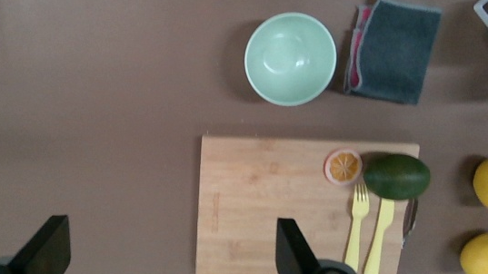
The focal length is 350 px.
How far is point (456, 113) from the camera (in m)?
0.53
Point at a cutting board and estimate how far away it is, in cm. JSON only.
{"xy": [256, 181], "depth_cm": 53.1}
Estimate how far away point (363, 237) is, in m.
0.55
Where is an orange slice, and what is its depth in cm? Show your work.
Location: (343, 164)
Opposite edges: (324, 166), (362, 166)
Apparent size = 362 − 324 = 38 px
True size ≈ 5.6 cm
Depth = focal length × true size / apparent size = 350 × 5.6 / 38 = 51.6 cm
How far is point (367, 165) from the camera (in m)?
0.52
